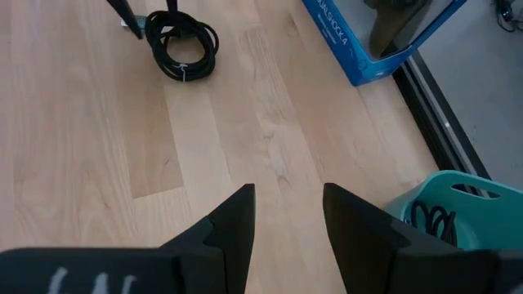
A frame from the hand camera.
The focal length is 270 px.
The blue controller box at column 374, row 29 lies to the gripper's right.
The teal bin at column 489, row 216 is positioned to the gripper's right.
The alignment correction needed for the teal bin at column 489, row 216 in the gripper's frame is 22 centimetres right and 10 centimetres down.
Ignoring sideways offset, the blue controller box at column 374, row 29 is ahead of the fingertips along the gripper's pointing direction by 22 centimetres.
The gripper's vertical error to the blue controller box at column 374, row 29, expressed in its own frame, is 8 centimetres up.
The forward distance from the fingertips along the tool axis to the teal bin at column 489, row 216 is 13 centimetres.
